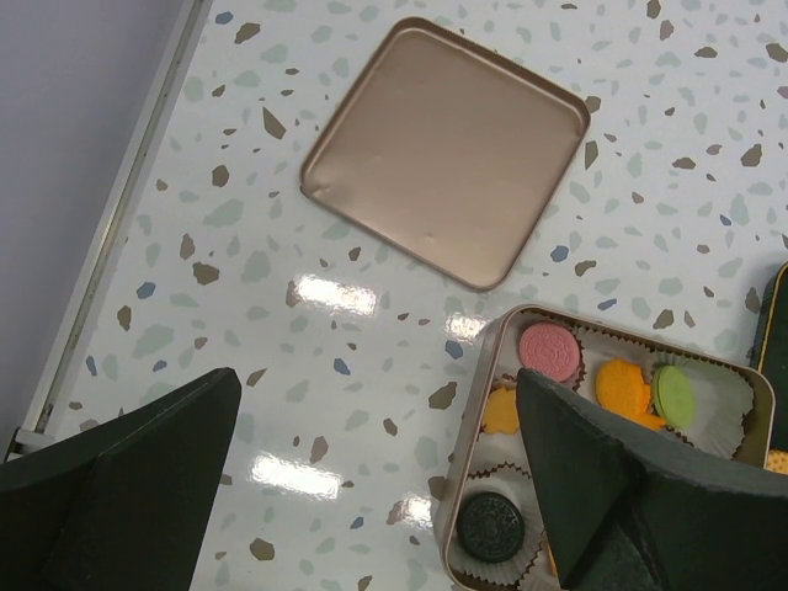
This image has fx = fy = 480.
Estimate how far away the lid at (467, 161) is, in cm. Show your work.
True size ~ 18.9 cm
Endpoints: (347, 95), (546, 204)
Apparent size = sqrt((546 - 347)**2 + (204 - 95)**2) = 227 px
Distance from the camera = focal length * true size / apparent size = 480 * 18.9 / 227 = 40.0 cm
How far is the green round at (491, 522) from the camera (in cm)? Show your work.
True size ~ 4.5 cm
Endpoints: (484, 562), (497, 494)
Apparent size = sqrt((497 - 484)**2 + (562 - 494)**2) = 69 px
Distance from the camera = focal length * true size / apparent size = 480 * 4.5 / 69 = 31.3 cm
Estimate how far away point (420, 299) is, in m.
0.37
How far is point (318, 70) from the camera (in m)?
0.41
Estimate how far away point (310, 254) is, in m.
0.38
